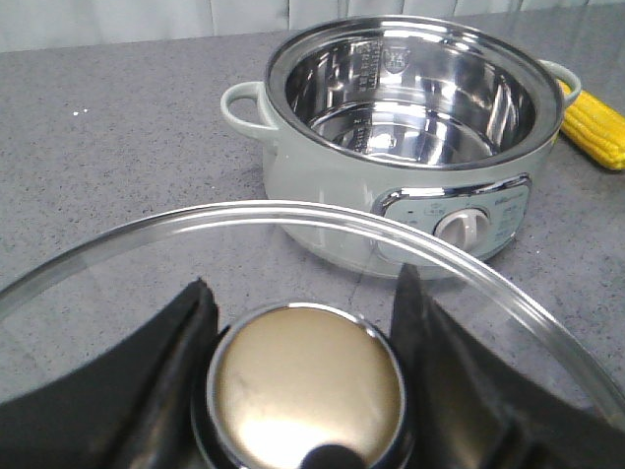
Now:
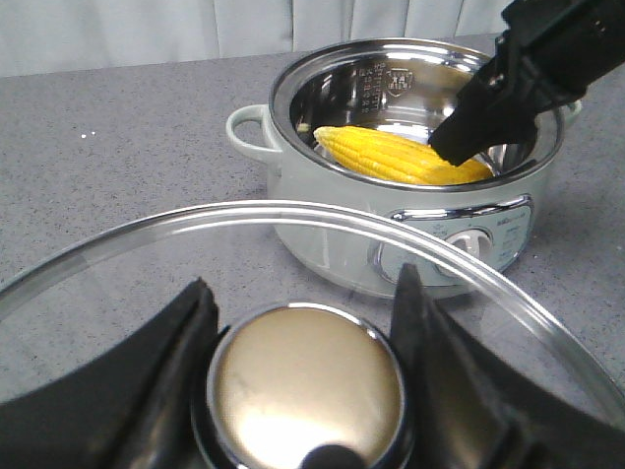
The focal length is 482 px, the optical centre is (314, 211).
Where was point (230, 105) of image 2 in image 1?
[225, 83]
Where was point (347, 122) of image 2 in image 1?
[344, 101]
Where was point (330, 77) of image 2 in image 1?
[327, 55]
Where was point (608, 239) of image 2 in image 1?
[604, 221]
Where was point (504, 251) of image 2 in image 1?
[501, 231]
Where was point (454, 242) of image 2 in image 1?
[451, 222]
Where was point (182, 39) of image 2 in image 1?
[176, 16]
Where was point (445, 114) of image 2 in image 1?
[443, 94]
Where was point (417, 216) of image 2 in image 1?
[415, 195]
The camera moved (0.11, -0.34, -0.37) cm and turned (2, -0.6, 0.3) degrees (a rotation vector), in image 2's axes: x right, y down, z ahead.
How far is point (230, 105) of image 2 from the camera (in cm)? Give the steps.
Same point in image 1: (225, 83)
Lens distortion: small
Corrected for the turn = (225, 83) rotated by (-2, 0.6, -0.3) degrees = (230, 102)
Shift in y = 102 - 105 = -3 px, too small to triangulate
Estimated depth ≈ 64.6 cm
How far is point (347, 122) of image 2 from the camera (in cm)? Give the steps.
Same point in image 1: (344, 101)
Lens distortion: small
Corrected for the turn = (344, 101) rotated by (-2, 0.6, -0.3) degrees = (348, 118)
Shift in y = 118 - 122 = -4 px, too small to triangulate
Estimated depth ≈ 50.2 cm
